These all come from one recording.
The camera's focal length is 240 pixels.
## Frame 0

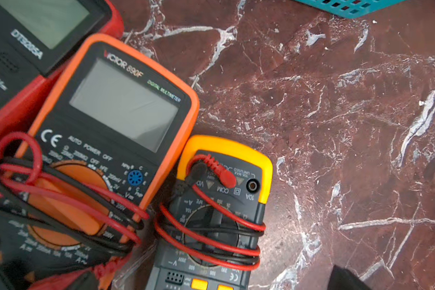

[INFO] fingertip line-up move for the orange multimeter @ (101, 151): left by 0.066 metres, up by 0.020 metres
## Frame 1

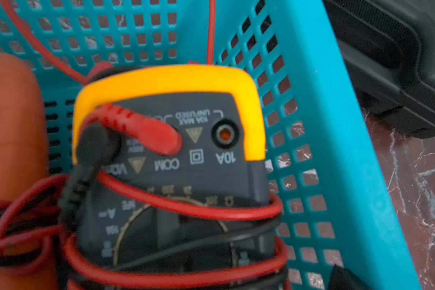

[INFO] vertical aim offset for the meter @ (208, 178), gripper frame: up by 0.044 metres
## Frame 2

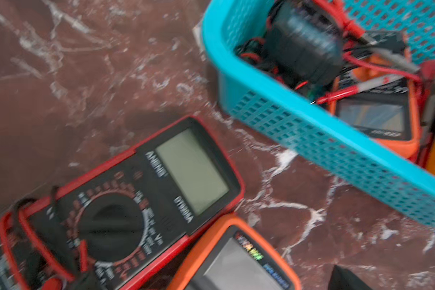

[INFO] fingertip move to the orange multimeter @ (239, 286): right by 0.018 metres, down by 0.077 metres, forward by 0.049 metres
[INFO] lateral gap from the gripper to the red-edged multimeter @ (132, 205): left by 0.061 metres
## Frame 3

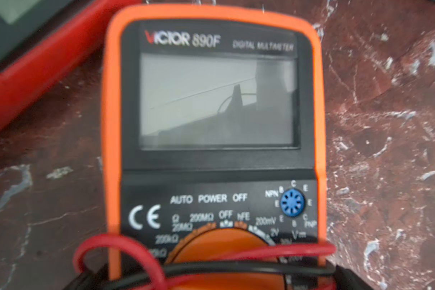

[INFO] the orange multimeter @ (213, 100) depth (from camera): 0.084 metres
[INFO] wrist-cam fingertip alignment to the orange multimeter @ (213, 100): left by 0.001 metres, up by 0.062 metres
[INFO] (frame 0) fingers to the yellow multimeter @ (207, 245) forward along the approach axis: 0.045 metres
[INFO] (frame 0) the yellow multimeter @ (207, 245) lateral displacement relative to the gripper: left by 0.005 metres
